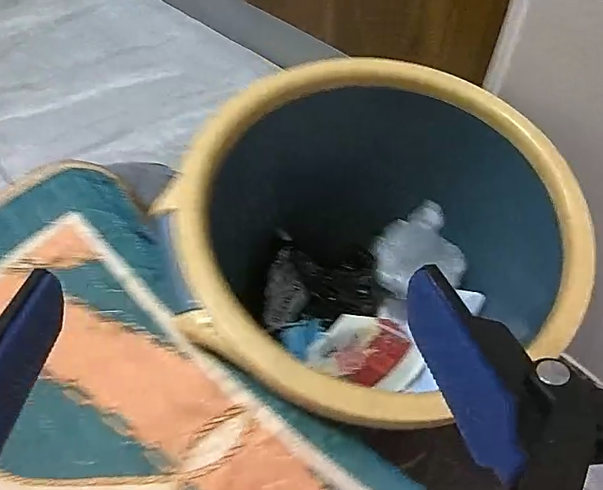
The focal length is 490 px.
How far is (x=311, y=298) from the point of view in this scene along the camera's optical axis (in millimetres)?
422

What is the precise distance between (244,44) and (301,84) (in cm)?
49.5

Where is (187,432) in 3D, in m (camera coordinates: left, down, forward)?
(0.052, 0.095, 0.226)

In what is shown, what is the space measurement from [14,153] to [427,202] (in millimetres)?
567

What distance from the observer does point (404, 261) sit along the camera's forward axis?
401 mm

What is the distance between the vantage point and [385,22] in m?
0.53

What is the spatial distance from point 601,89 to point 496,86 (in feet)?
0.31

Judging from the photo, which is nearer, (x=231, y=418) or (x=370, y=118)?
(x=231, y=418)

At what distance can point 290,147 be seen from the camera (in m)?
0.36

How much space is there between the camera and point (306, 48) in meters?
0.67

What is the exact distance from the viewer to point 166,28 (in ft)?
2.60

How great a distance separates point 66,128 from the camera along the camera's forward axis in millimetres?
645

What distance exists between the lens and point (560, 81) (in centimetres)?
32.0

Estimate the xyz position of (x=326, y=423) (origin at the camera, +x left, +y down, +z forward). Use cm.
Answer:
(-1.4, 9.0, 23.3)

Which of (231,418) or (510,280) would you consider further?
(510,280)

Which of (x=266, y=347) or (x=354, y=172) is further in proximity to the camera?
(x=354, y=172)

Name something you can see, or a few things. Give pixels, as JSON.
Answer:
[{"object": "crumpled clear plastic bag", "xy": [419, 251]}]

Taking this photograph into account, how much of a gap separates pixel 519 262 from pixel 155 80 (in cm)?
60.6
